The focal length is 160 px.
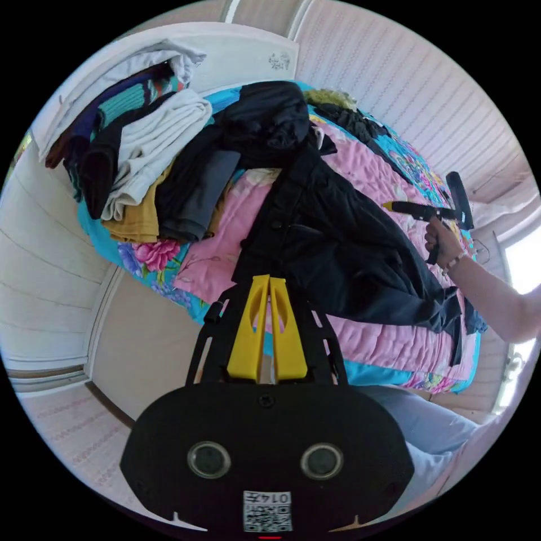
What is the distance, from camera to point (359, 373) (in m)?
0.365

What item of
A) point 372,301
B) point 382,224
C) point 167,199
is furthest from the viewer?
point 382,224

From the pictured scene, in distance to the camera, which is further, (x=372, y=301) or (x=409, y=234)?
(x=409, y=234)

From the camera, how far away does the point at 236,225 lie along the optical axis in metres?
0.353

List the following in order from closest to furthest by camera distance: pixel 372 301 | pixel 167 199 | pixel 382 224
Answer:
pixel 167 199, pixel 372 301, pixel 382 224

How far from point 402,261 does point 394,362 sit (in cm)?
31.0

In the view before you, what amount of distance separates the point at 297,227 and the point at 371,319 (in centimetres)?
29.3

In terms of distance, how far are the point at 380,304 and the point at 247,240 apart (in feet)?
1.182

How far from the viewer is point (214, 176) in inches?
12.68

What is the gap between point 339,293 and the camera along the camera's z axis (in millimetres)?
349

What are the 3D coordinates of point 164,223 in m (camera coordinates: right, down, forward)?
(-0.239, -0.114, 0.289)

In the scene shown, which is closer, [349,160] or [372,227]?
[372,227]

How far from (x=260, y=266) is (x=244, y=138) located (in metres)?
0.359

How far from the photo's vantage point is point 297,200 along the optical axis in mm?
367

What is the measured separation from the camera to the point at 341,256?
1.191ft

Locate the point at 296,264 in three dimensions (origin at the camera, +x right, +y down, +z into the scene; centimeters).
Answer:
(5.0, -2.3, 33.9)

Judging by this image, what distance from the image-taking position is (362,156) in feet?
1.784

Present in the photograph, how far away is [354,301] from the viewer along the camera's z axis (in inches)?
13.79

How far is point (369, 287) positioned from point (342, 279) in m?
0.078

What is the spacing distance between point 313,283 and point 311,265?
0.136ft

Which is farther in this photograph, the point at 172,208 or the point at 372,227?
the point at 372,227

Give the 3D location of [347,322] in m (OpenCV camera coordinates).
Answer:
(0.183, 0.116, 0.360)

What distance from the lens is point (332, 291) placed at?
0.346 meters
